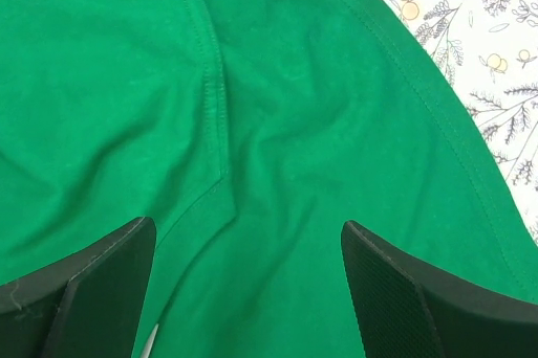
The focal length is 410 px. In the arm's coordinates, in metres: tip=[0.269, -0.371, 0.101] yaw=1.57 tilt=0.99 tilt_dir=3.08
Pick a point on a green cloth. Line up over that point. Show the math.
Green cloth: pixel (207, 80)
Spot straight below the gripper: (234, 227)
Error right in the image ≈ -0.016 m
Error up in the image ≈ 0.075 m
Image right, in the arm's axes = (cos(yaw), sin(yaw)) = (cos(1.57), sin(1.57)) = (0.001, 1.000)
Image up, in the arm's axes = (-sin(yaw), cos(yaw)) = (-1.000, 0.001)
Move = error right · image right + error up · image up = -0.016 · (0.001, 1.000) + 0.075 · (-1.000, 0.001) = (-0.075, -0.016) m
Target = tip + move = (0.269, -0.371) + (-0.075, -0.016) = (0.194, -0.387) m
Length of the move = √((-0.075)² + (-0.016)²) = 0.077 m
Lined up already (within 0.02 m)? 0.077 ≥ 0.02, so no
